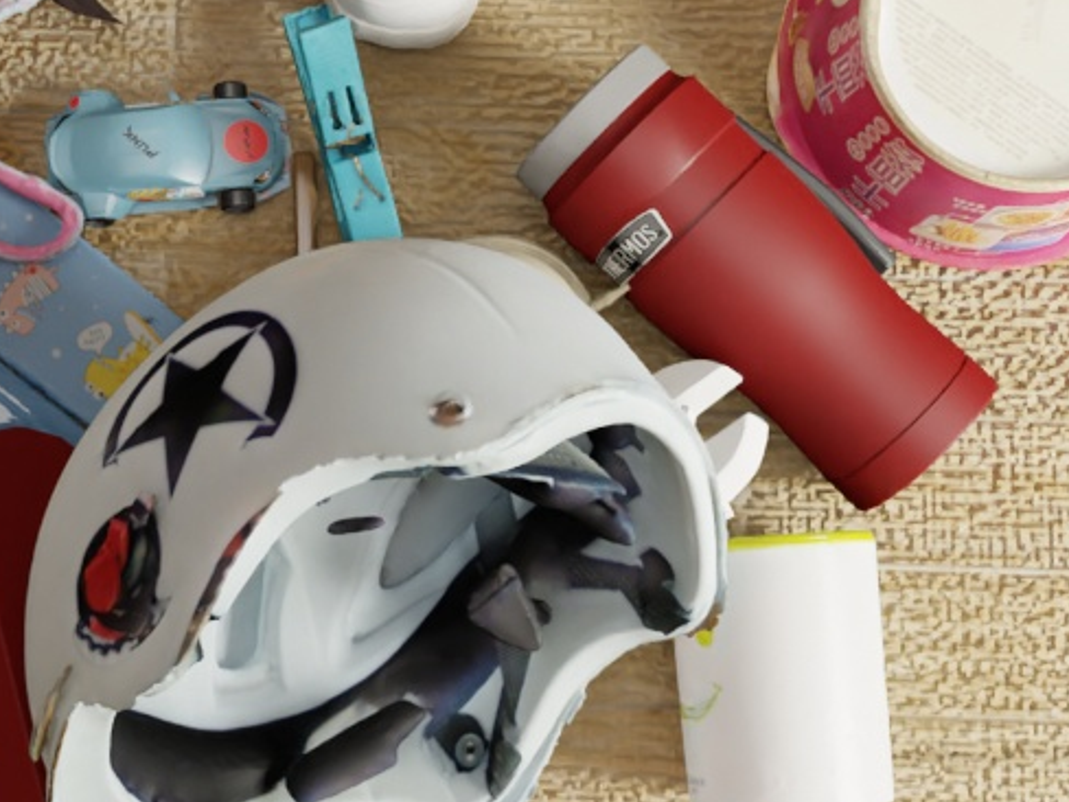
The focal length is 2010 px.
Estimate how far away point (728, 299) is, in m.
0.790
